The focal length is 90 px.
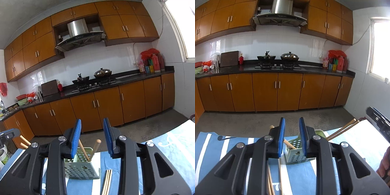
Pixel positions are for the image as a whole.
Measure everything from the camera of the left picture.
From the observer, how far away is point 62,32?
1.496 metres

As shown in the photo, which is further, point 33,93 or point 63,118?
point 33,93

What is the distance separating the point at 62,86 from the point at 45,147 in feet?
6.111

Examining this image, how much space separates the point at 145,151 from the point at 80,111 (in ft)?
4.487

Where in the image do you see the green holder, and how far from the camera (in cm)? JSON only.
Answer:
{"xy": [82, 170], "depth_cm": 22.4}

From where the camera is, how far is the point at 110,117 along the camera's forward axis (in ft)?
4.670

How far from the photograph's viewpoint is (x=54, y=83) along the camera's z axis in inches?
69.86

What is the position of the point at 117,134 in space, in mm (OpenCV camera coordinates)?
(20, 38, 87)

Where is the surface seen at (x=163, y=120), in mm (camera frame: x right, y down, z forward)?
(1138, 387, 1252)

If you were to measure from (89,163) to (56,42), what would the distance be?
178.3 cm

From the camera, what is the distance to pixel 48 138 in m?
1.517

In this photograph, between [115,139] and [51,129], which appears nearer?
[115,139]

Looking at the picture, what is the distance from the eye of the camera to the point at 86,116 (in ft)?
4.640

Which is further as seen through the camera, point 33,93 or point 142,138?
point 33,93

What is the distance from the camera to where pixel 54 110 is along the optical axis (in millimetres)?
1384

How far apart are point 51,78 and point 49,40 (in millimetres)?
825

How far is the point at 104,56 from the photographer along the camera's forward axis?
1.694m

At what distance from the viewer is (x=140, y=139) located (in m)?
1.080
